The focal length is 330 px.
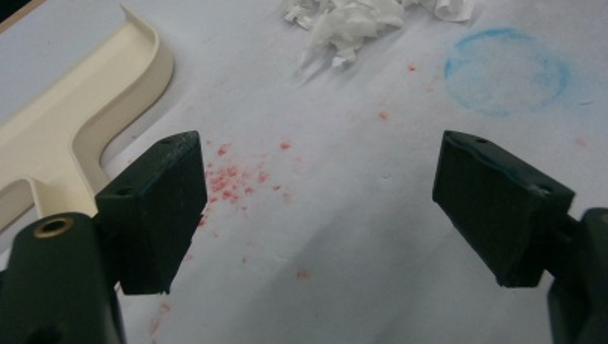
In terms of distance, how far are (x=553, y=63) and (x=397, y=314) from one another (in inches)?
4.67

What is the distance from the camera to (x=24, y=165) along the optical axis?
0.647 ft

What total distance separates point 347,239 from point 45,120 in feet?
0.712

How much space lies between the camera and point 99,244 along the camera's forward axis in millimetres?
67

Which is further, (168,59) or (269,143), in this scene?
(168,59)

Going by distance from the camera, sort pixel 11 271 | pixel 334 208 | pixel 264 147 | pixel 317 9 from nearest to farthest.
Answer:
pixel 11 271
pixel 334 208
pixel 264 147
pixel 317 9

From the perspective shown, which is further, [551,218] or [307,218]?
[307,218]

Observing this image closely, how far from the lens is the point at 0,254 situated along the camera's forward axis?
0.167m

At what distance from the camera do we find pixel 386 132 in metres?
0.139

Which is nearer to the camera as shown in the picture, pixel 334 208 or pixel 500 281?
pixel 500 281

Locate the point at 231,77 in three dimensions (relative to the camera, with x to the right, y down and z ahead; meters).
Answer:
(-0.041, -0.053, 0.184)

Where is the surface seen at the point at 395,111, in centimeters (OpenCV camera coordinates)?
(4.0, -2.6, 14.3)

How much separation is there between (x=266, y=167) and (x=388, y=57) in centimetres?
8.0

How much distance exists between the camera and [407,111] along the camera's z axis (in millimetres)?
141

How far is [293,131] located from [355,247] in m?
0.062

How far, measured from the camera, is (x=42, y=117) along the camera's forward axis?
0.216m

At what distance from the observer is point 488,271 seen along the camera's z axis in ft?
0.341

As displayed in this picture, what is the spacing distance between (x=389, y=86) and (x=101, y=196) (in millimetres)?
124

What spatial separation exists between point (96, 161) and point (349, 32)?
0.152m

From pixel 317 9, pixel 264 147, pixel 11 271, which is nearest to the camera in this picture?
pixel 11 271

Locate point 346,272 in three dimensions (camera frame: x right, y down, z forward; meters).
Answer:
(0.015, 0.036, 0.116)

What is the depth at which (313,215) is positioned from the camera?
5.11 inches

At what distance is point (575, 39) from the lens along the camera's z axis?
0.135 meters
